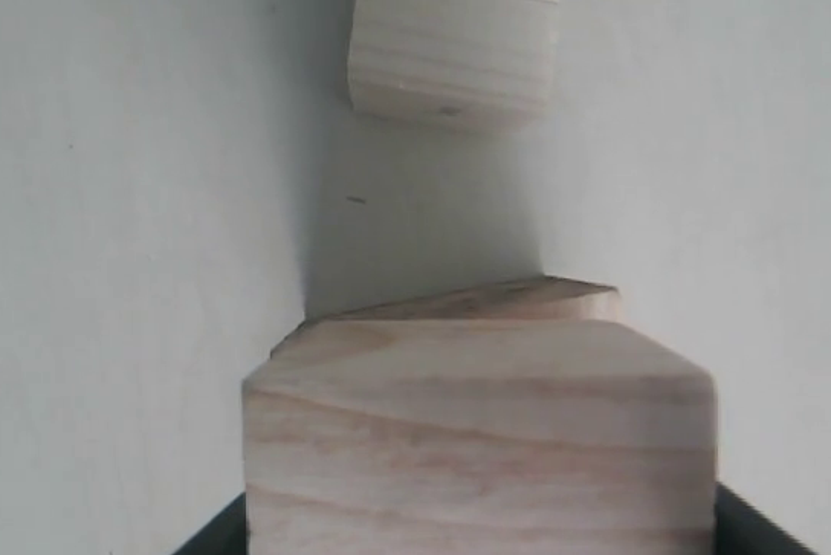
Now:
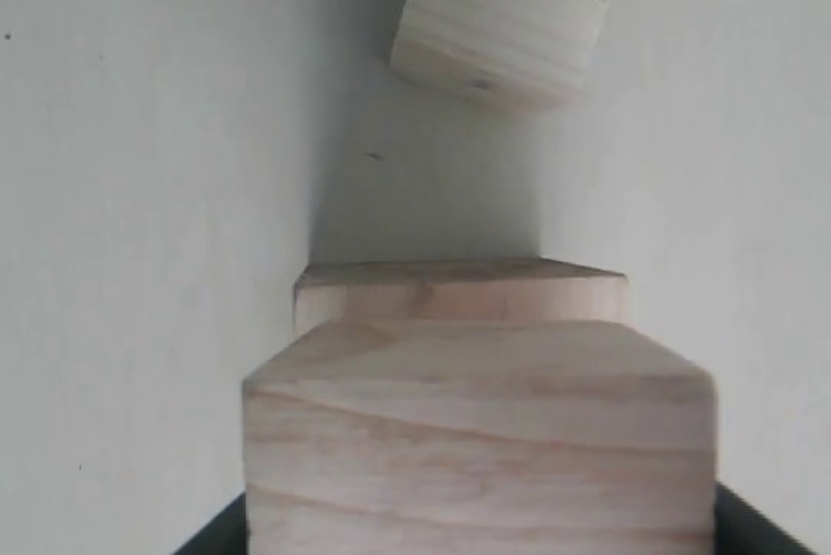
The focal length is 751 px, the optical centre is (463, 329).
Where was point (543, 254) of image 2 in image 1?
[545, 271]
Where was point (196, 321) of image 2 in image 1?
[201, 393]
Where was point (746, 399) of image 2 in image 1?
[786, 393]
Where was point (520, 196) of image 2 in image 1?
[511, 217]
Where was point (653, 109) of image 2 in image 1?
[636, 106]
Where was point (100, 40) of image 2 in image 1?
[68, 130]
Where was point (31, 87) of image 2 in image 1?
[9, 187]
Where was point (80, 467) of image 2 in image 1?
[107, 554]
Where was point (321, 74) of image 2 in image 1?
[290, 127]
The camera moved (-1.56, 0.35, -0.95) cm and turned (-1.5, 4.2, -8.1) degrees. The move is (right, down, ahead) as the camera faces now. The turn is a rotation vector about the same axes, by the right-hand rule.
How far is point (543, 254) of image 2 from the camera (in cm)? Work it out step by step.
Match in image 1: (545, 271)
Lens distortion: small
With the camera's turn undone = (545, 271) rotated by (1.5, -4.2, 8.1) degrees = (499, 260)
Shift in x = 499 - 543 = -44 px
Pixels from centre = 499 - 463 = 36 px
Depth = (focal length · move right - pixels from centre · move ahead) / shift = (751 · (-1.56) - 36 · (-0.95)) / (-44) = (-1171.56 - (-34.2)) / (-44) = -1137.36 / (-44) = 25.8 cm
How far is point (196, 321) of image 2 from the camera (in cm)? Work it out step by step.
Match in image 1: (201, 393)
Lens distortion: small
With the camera's turn undone = (201, 393) rotated by (1.5, -4.2, 8.1) degrees = (133, 332)
Shift in x = 133 - 196 = -63 px
Pixels from centre = 133 - 463 = -330 px
Depth = (focal length · move right - pixels from centre · move ahead) / shift = (751 · (-1.56) - (-330) · (-0.95)) / (-63) = (-1171.56 - 313.5) / (-63) = -1485.06 / (-63) = 23.6 cm
